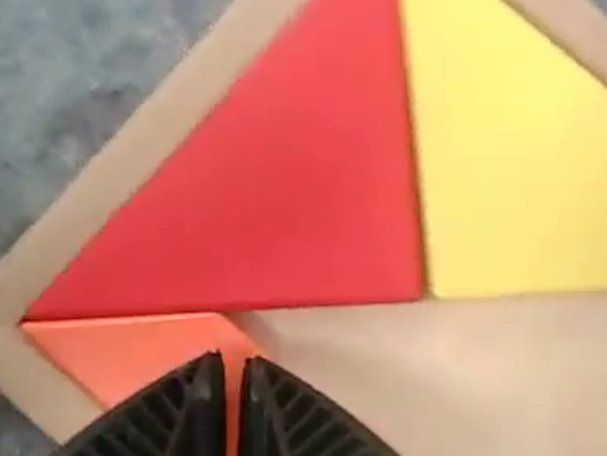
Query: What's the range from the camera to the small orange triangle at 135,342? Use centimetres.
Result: 12.6 centimetres.
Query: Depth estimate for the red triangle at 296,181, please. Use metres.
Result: 0.131 metres.
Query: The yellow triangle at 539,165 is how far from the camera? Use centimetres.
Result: 13.5 centimetres.
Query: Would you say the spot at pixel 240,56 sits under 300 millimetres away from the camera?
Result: Yes.
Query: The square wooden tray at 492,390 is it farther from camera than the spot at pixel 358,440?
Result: Yes.
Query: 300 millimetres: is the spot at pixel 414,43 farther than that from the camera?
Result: No.
